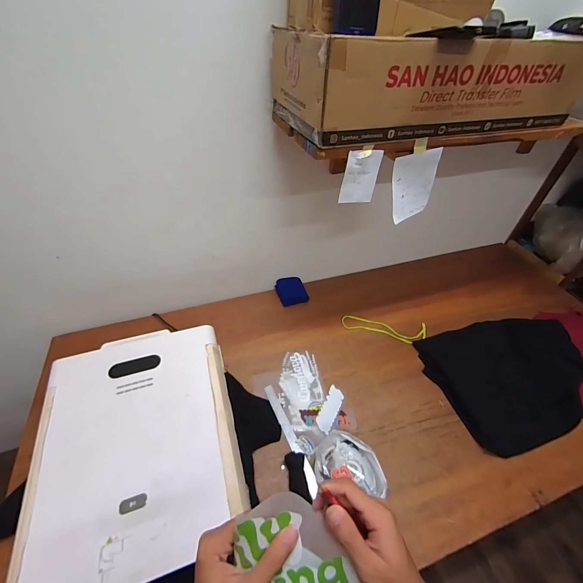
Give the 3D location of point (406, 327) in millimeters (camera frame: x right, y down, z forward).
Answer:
(432, 135, 1099)

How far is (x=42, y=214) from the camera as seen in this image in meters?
0.816

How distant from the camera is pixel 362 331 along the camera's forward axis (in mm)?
1080

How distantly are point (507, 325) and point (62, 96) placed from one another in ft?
4.832

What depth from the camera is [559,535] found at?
136.3 centimetres

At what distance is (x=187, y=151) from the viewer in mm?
979

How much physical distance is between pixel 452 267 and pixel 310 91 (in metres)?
1.010

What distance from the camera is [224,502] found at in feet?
1.866

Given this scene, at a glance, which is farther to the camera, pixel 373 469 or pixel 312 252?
pixel 312 252

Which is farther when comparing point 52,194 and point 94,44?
point 52,194

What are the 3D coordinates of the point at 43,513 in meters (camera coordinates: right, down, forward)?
(-0.453, 0.405, 0.535)

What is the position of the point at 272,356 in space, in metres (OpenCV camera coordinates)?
(-0.065, 0.219, 0.990)

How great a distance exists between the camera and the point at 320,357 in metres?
0.995

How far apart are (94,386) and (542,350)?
51.79 inches

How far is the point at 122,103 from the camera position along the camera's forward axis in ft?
2.709

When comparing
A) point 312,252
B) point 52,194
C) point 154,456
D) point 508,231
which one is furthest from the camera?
point 508,231

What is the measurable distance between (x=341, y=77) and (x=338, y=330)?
0.793 metres

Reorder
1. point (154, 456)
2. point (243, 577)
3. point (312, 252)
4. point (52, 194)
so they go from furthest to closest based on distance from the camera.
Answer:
point (312, 252) → point (52, 194) → point (154, 456) → point (243, 577)

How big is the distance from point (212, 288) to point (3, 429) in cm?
133.9

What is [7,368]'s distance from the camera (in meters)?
1.430

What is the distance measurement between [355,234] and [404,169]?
61.8cm

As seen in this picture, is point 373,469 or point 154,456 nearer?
point 154,456

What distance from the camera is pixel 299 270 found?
4.039 ft
